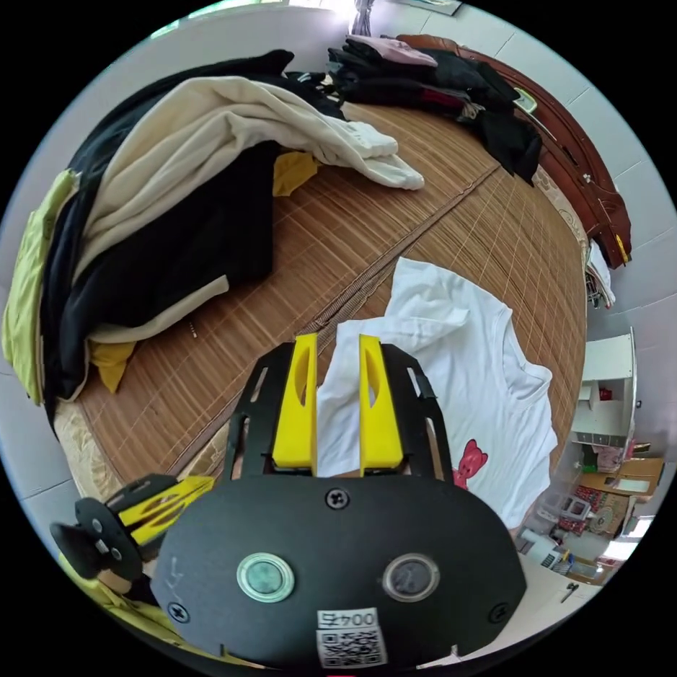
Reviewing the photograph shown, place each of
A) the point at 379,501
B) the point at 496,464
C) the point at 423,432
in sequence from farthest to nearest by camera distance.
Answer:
the point at 496,464 → the point at 423,432 → the point at 379,501

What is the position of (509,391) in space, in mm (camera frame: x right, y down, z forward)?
(296, 88, 268)

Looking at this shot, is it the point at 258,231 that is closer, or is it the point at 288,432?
the point at 288,432

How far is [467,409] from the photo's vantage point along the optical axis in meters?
0.253

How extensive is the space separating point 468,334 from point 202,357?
1.215 ft

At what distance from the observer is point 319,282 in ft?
0.825

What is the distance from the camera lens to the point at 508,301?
1.026ft

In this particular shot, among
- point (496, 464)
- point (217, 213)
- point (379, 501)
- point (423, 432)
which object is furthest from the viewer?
point (496, 464)

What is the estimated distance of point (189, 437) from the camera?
7.47 inches

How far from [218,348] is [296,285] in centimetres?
12.2

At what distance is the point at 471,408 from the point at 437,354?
10.6cm

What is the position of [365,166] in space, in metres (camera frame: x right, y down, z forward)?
(0.044, -0.285, 0.265)

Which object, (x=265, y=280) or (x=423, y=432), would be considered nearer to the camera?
(x=423, y=432)

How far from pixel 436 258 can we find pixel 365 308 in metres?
0.159

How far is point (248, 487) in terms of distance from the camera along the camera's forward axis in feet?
0.144

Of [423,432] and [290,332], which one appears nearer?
[423,432]

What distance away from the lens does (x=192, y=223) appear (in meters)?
0.179

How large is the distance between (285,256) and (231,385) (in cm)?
17.5

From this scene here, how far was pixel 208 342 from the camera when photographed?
0.216m

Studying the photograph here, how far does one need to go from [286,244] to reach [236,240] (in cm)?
6.8

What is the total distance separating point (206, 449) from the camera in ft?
0.628

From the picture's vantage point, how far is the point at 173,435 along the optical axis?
185mm

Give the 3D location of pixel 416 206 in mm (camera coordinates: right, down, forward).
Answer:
(139, -239, 307)
